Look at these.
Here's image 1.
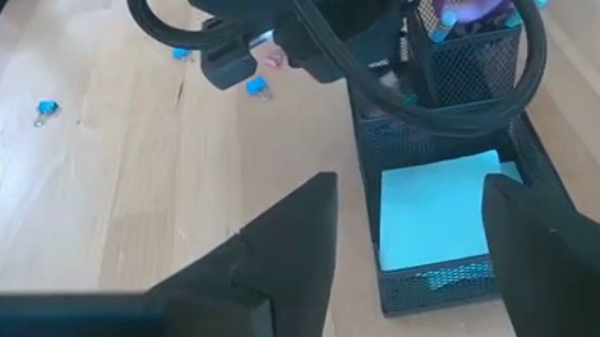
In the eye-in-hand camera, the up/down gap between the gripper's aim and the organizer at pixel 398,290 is twelve centimetres down.
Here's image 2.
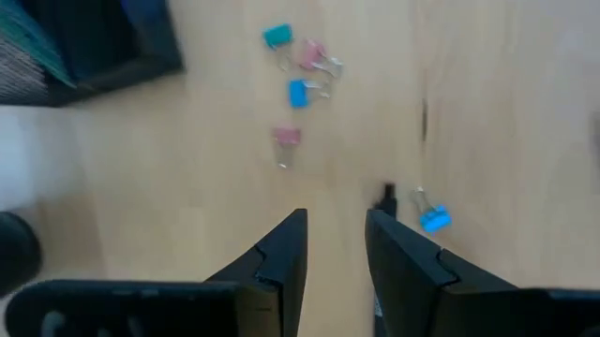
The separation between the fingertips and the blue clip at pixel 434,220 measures ten centimetres.
